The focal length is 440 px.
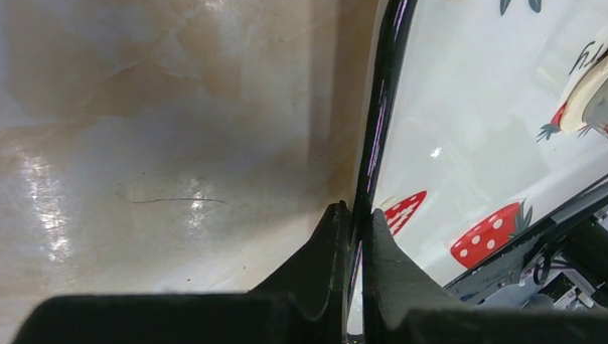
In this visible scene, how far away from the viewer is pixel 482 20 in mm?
120

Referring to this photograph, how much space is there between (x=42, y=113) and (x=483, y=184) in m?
0.20

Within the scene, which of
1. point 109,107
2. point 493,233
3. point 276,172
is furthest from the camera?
point 493,233

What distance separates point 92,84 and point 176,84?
1.5 centimetres

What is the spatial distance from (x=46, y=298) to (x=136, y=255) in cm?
2.2

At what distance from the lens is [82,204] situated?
98mm

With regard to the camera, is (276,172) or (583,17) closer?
(276,172)

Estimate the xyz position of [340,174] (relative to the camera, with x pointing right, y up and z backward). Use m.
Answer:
(0.012, -0.001, -0.144)

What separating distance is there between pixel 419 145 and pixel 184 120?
0.09m

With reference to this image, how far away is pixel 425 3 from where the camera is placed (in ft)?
0.34

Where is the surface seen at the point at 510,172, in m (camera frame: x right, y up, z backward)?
(0.118, 0.000, -0.236)

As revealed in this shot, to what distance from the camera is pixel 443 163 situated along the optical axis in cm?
17.7

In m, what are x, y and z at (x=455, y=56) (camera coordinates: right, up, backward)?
(0.046, 0.035, -0.127)

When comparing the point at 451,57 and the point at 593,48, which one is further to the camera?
the point at 593,48

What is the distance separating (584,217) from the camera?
48.8 cm

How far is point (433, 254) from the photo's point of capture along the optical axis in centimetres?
26.0

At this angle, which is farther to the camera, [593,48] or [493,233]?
[493,233]

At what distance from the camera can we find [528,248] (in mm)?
436

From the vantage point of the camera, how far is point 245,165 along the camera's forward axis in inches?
4.56

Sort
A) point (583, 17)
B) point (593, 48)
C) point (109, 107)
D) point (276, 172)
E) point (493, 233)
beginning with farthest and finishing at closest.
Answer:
point (493, 233) > point (593, 48) > point (583, 17) > point (276, 172) > point (109, 107)

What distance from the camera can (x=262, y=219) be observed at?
138 mm

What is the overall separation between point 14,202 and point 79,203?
0.037ft

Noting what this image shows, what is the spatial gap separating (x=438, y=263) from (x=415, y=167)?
0.14 meters
